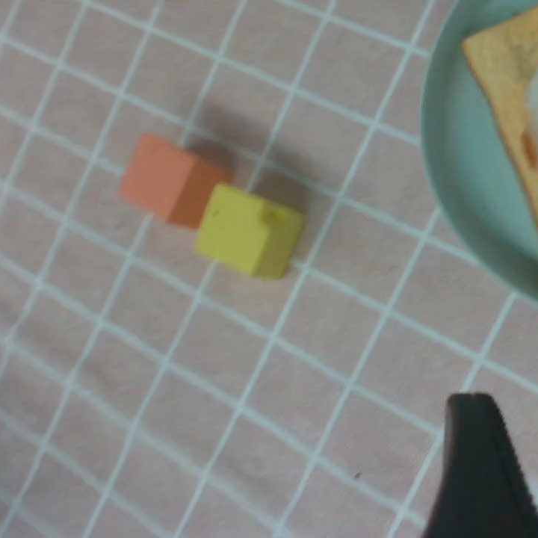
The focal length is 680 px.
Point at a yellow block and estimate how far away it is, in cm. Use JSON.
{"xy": [249, 232], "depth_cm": 31.4}
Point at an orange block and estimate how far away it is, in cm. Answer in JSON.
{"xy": [169, 180], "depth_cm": 32.8}
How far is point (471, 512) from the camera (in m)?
0.082
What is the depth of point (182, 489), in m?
0.357
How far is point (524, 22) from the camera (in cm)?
29.1
